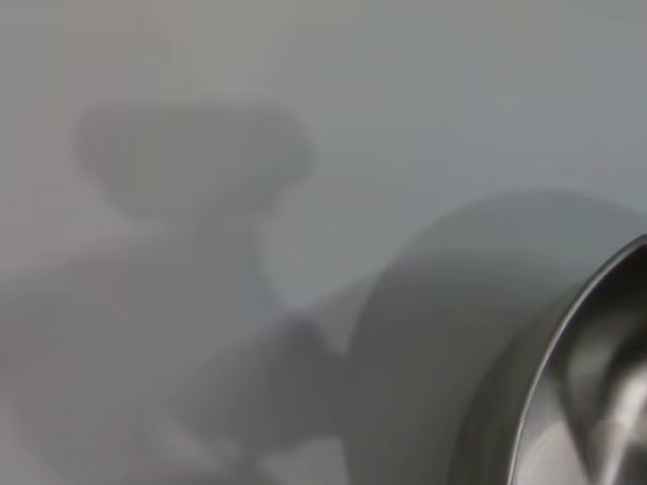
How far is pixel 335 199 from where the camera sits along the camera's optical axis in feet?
0.905

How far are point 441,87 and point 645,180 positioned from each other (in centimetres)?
10.7

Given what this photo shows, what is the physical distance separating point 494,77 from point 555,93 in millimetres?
31

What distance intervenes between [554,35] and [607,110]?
0.152 feet

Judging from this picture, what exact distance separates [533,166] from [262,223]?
0.428 feet

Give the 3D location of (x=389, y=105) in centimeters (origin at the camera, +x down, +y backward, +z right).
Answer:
(-6.6, -29.1, 3.4)

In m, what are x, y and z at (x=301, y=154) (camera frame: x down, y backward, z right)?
(-0.042, -0.280, -0.007)

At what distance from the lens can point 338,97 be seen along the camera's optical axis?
289 millimetres

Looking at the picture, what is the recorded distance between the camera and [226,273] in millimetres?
263

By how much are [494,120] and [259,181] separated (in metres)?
0.117

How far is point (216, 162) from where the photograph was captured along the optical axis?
0.274m

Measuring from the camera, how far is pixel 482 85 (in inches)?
11.80

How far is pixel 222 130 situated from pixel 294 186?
0.135 ft

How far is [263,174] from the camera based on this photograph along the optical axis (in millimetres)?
275

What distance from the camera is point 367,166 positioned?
0.282 m

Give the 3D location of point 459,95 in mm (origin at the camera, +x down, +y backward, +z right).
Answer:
(-72, -297, 68)

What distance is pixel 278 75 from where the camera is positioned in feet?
0.944

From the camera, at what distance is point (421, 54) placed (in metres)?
0.300
